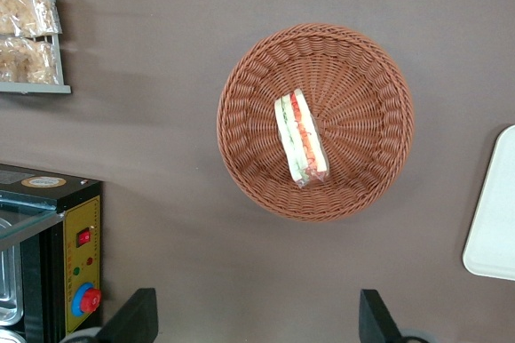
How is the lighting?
The scene is evenly and clearly lit, with soft shadows.
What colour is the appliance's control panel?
Yellow.
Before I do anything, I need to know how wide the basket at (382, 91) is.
Probably around 292 mm.
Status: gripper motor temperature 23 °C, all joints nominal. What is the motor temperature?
23 °C.
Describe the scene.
A round woven basket holding a wrapped sandwich sits on a plain grey-brown surface. At the left are a black and yellow appliance and a rack with clear-wrapped packages, and a white tray-like object is partly visible at the right. Two dark gripper fingers show at the bottom edge.
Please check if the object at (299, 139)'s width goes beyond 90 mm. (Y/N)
N
